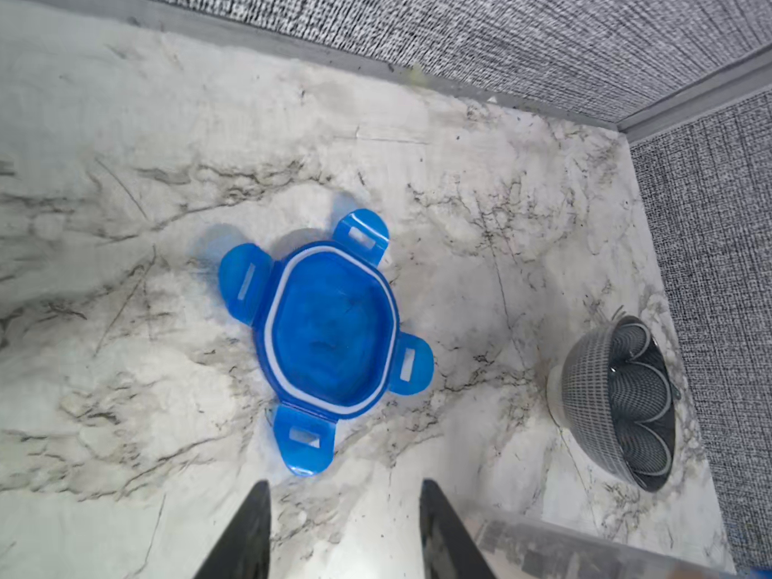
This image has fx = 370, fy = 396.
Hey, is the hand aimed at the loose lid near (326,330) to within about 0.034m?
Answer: Yes
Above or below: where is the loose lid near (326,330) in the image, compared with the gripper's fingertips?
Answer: In the image, the loose lid near (326,330) is above the gripper's fingertips.
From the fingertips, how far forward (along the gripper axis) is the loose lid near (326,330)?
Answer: The loose lid near (326,330): 0.10m.
